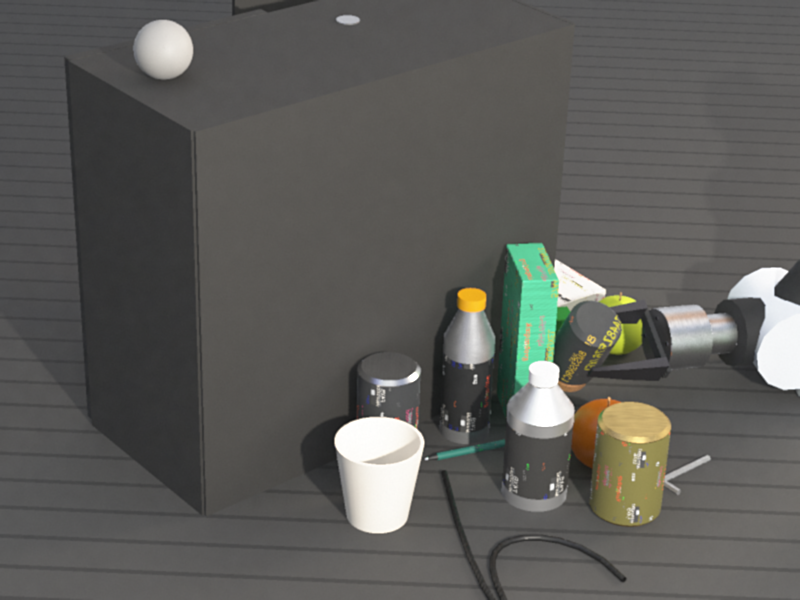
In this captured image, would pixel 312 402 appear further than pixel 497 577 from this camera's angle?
Yes

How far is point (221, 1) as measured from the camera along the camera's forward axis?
317.1 cm

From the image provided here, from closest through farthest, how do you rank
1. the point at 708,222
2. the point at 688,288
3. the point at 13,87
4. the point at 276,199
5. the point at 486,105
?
1. the point at 276,199
2. the point at 486,105
3. the point at 688,288
4. the point at 708,222
5. the point at 13,87

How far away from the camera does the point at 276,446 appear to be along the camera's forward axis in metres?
1.83

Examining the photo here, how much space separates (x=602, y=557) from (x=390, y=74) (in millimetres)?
523

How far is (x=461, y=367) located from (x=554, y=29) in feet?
1.22

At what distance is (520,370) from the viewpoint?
6.278 feet

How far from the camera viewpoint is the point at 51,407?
197.2cm

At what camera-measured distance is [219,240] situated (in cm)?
166.5

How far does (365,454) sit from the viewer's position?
1816 millimetres

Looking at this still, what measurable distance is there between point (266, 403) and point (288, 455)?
0.263ft

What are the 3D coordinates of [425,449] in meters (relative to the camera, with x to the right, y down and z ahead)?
(0.028, 0.163, 1.921)

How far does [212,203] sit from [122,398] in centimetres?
31.9

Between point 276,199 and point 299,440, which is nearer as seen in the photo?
point 276,199

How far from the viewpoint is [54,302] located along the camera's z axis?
2183mm

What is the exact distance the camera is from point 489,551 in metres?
1.76

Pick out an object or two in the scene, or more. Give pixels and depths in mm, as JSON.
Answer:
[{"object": "jar", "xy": [584, 342], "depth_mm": 1892}, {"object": "can", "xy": [629, 464], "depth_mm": 1766}]

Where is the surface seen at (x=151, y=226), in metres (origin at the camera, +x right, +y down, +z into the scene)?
(-0.241, -0.071, 1.705)
